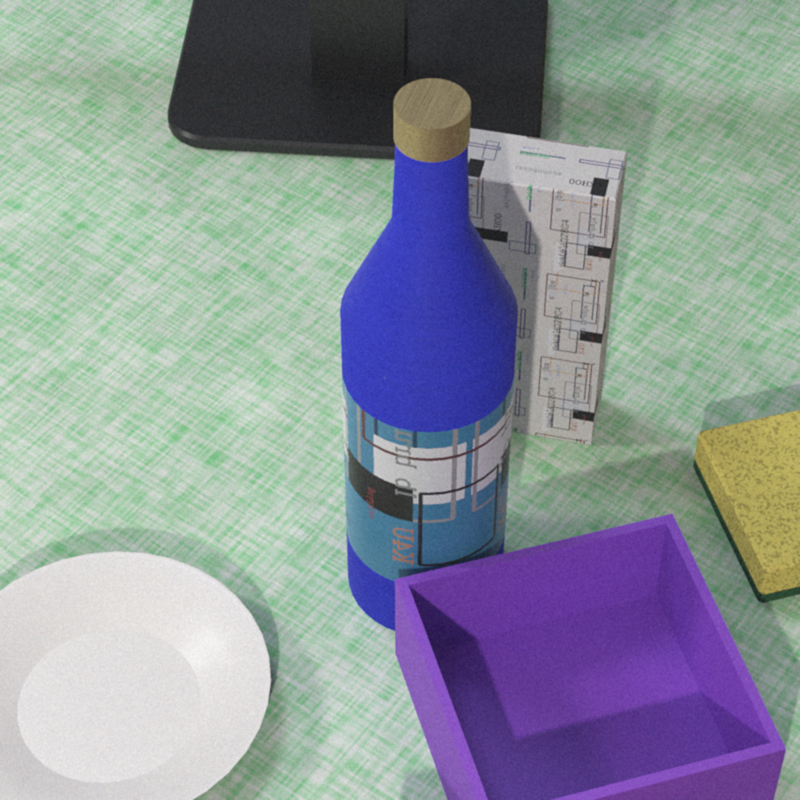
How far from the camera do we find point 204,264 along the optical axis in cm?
121.0

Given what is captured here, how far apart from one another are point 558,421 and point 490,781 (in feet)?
0.688

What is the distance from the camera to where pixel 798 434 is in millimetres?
1091

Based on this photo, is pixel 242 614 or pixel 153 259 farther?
pixel 153 259

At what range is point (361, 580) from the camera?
1.036 metres

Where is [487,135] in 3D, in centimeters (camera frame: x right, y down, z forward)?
(4.1, -12.4, 102.1)

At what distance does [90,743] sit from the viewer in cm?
99.8

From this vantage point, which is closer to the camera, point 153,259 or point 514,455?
point 514,455

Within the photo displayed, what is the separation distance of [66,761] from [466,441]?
23.8 centimetres

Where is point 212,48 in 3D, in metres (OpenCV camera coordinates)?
(-0.114, -0.213, 1.318)

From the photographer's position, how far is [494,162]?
1009 mm

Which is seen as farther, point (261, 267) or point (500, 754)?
point (261, 267)

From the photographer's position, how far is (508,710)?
1011mm

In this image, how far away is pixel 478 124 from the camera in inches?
50.08

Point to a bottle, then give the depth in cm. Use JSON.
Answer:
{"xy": [426, 367], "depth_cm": 90.2}

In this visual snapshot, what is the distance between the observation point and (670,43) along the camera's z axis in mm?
1337

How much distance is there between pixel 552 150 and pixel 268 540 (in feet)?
0.787

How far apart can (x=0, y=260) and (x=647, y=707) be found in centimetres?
45.0
